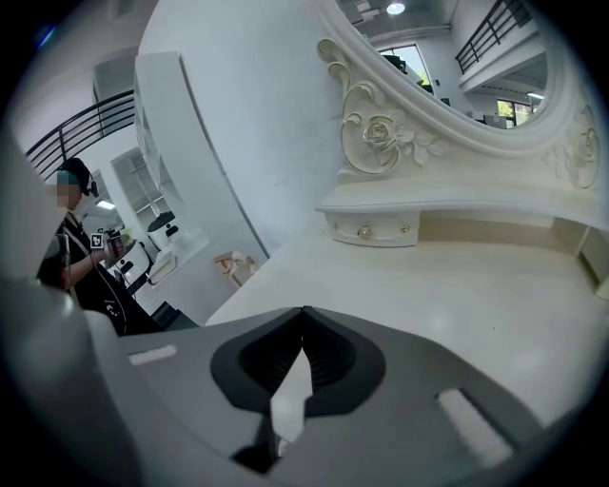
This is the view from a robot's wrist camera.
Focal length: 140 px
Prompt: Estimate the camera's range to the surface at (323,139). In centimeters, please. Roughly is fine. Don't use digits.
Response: thirty-seven centimetres

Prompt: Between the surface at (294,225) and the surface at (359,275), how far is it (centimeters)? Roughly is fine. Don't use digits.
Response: forty-eight centimetres

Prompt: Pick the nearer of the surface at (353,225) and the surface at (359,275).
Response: the surface at (359,275)

